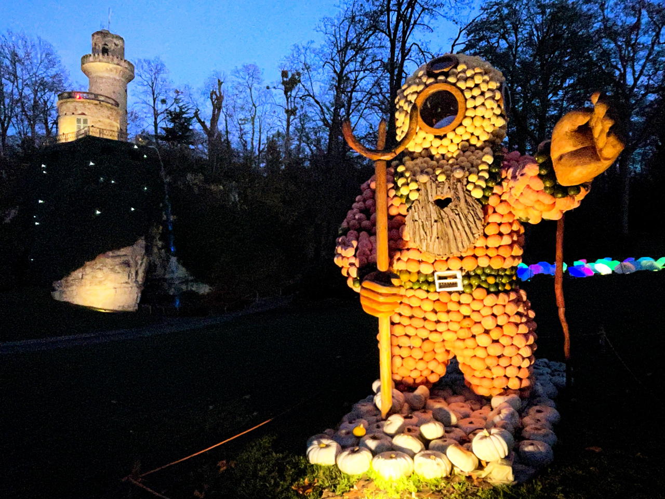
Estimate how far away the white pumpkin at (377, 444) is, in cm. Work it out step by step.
Endpoints: (359, 443), (392, 443)
Actual size ≈ 17.7 cm
Size in the image = 392 − 359 = 33 px
Focal length ≈ 440 px
Distance = focal length × actual size / size in the image = 440 × 17.7 / 33 = 236.0 cm
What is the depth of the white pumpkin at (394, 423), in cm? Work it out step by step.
Endpoints: (382, 425), (404, 425)
Actual size ≈ 12.2 cm
Size in the image = 404 − 382 = 22 px
Distance = focal length × actual size / size in the image = 440 × 12.2 / 22 = 244.0 cm
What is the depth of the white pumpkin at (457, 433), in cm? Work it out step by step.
Endpoints: (444, 429), (467, 438)
Actual size ≈ 13.6 cm
Size in the image = √((467 − 444)² + (438 − 429)²) = 25 px
Distance = focal length × actual size / size in the image = 440 × 13.6 / 25 = 239.4 cm
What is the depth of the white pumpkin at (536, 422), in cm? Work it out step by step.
Endpoints: (521, 422), (551, 424)
Actual size ≈ 17.6 cm
Size in the image = √((551 − 521)² + (424 − 422)²) = 30 px
Distance = focal length × actual size / size in the image = 440 × 17.6 / 30 = 258.1 cm
